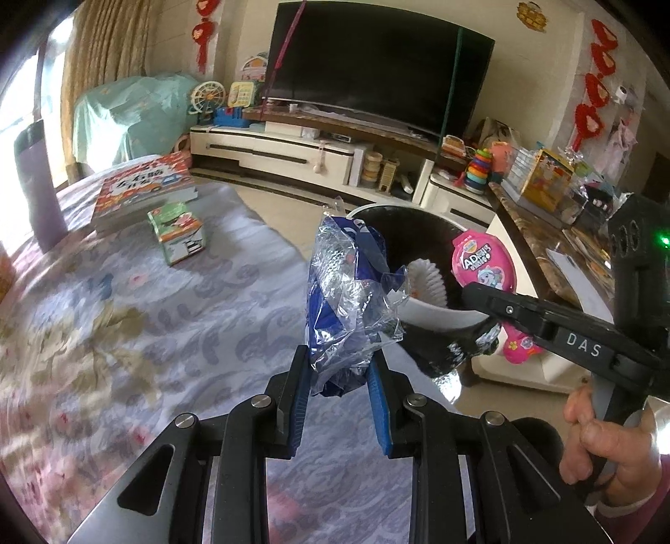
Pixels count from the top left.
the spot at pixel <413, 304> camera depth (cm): 20.6
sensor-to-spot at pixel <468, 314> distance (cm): 20.8
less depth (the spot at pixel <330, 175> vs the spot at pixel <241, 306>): spot at pixel <241, 306>
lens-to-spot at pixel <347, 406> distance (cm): 16.2
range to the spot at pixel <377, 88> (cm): 105.2
